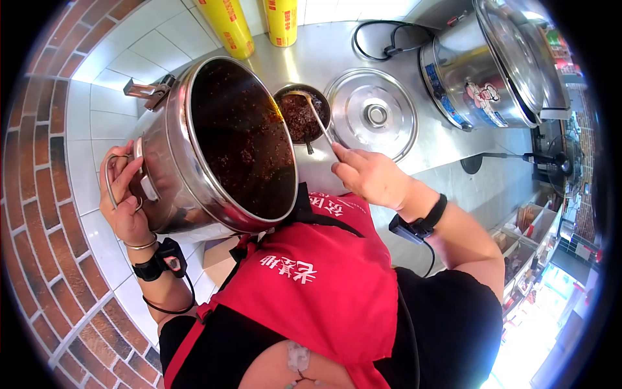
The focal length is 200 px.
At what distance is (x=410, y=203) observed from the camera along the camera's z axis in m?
0.271

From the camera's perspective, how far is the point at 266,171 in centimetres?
44.0

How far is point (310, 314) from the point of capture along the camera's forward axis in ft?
0.549

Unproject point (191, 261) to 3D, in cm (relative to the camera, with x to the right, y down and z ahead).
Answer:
(-45.3, 25.4, 68.8)

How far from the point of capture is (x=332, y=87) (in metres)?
0.539

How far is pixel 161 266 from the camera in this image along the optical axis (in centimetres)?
24.3

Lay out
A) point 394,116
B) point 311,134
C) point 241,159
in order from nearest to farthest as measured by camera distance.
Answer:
point 241,159, point 311,134, point 394,116

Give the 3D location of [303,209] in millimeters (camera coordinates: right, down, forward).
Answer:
(-1, 21, 376)

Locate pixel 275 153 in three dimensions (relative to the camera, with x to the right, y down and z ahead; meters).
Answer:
(-0.063, -0.100, 0.436)

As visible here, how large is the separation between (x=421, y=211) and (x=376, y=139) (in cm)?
38.2

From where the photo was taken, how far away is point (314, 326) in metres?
0.159

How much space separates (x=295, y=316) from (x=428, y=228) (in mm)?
233

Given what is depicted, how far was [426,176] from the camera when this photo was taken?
1.427 m

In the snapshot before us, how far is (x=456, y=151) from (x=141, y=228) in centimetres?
97.3

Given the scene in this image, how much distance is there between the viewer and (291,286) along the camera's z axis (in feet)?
0.639

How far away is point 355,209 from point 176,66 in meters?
0.747

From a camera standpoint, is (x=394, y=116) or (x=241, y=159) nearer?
(x=241, y=159)

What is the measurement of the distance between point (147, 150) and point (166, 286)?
21.9 cm

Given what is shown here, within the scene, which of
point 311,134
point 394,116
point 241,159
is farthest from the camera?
point 394,116

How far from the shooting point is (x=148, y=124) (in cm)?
18.8

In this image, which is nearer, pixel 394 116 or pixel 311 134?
pixel 311 134

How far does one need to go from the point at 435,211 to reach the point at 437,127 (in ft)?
1.775
